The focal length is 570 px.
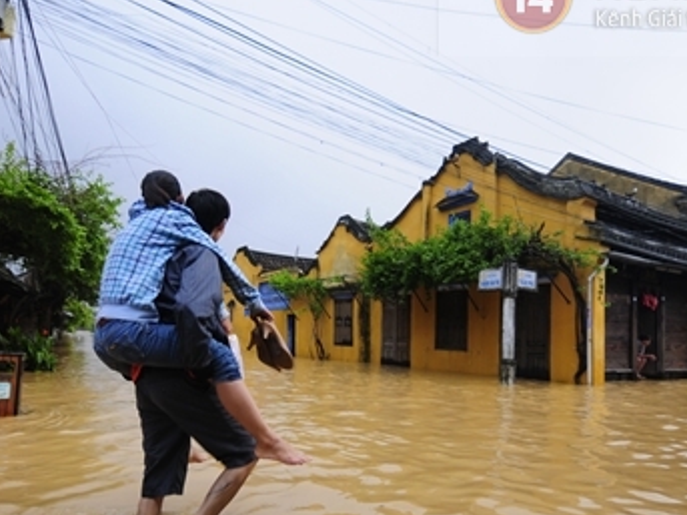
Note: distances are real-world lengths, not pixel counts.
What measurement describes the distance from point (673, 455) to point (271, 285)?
1889 cm

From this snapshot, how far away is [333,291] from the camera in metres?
20.4

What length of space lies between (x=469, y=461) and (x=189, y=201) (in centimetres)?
272

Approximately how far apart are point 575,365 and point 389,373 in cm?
434

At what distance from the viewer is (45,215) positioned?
9542 mm

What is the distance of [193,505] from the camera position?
2.79 meters

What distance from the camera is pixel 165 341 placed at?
219cm

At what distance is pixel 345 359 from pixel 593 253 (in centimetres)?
964

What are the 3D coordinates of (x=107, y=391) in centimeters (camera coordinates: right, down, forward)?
(-353, 201, 834)

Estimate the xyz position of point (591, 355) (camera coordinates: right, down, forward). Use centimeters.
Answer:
(548, 220, 1263)

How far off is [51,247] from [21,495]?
26.4 feet

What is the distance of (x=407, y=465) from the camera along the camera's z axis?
12.5ft

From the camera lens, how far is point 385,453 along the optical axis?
13.9 feet

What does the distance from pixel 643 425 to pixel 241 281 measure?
5.59 m

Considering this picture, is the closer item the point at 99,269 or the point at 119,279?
the point at 119,279

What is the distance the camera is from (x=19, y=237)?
1019cm

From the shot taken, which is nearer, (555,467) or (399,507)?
(399,507)

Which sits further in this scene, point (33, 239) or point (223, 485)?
point (33, 239)

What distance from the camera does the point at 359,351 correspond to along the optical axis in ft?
62.8

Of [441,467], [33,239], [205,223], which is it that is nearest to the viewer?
[205,223]

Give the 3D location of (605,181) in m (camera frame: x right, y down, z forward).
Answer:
(9.73, -2.74, 21.91)

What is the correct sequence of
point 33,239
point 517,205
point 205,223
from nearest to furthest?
point 205,223 < point 33,239 < point 517,205

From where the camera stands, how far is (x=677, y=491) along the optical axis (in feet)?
11.0
